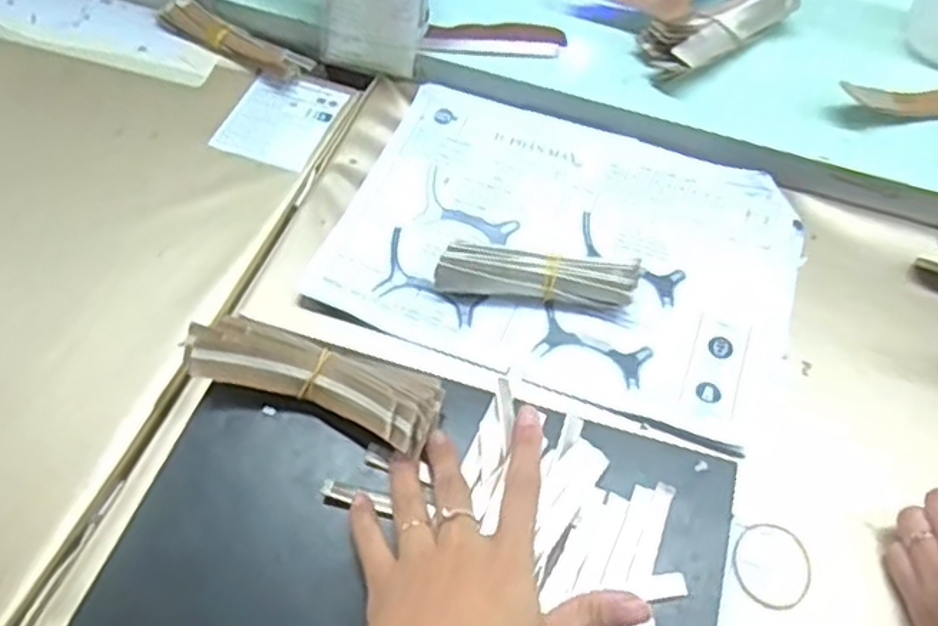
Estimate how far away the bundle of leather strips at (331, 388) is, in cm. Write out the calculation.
Endpoints: (189, 327), (439, 421)
Physical size ≈ 14.8 cm
Apparent size = √((439 - 189)² + (421 - 327)²) = 267 px
Focal length ≈ 830 px
Distance = focal length · physical size / apparent size = 830 · 14.8 / 267 = 46.0 cm
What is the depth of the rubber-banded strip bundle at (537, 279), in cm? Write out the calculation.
Endpoints: (435, 265), (639, 283)
Physical size ≈ 13.3 cm
Apparent size = √((639 - 435)² + (283 - 265)²) = 205 px
Distance = focal length · physical size / apparent size = 830 · 13.3 / 205 = 53.8 cm
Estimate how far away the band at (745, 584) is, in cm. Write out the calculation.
Endpoints: (773, 522), (773, 612)
Physical size ≈ 4.9 cm
Apparent size = 612 - 522 = 90 px
Distance = focal length · physical size / apparent size = 830 · 4.9 / 90 = 45.2 cm
